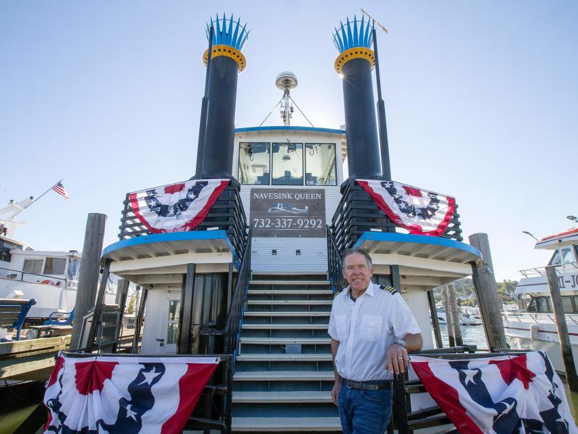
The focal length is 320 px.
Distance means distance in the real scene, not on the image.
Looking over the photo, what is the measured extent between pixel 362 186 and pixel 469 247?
2312mm

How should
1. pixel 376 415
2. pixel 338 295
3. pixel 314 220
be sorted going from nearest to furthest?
pixel 376 415, pixel 338 295, pixel 314 220

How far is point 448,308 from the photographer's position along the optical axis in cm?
1774

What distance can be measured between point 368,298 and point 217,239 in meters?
3.30

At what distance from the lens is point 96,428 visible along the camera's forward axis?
2.80 meters

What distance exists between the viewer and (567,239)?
585 inches

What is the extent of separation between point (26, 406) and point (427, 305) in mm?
10420

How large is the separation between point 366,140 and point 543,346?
43.2 feet

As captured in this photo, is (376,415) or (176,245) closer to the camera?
(376,415)

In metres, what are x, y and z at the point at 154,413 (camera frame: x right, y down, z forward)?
(-1.18, 1.71, 2.81)

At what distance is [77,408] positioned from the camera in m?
2.89

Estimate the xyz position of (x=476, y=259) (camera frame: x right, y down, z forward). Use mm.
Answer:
(3844, 865, 6715)

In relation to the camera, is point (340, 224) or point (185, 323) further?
point (340, 224)

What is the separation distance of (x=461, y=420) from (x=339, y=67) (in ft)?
28.7

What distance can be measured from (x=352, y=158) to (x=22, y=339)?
29.6 ft

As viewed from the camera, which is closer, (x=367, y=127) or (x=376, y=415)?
(x=376, y=415)

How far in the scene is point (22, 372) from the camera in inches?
247

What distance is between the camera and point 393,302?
232 cm

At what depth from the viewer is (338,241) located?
7302mm

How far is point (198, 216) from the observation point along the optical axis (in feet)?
19.6

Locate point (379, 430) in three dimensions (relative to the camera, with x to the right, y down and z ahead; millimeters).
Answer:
(599, 1421, 2168)

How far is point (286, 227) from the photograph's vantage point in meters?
8.98

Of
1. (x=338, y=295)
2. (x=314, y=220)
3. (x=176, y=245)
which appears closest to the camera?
(x=338, y=295)
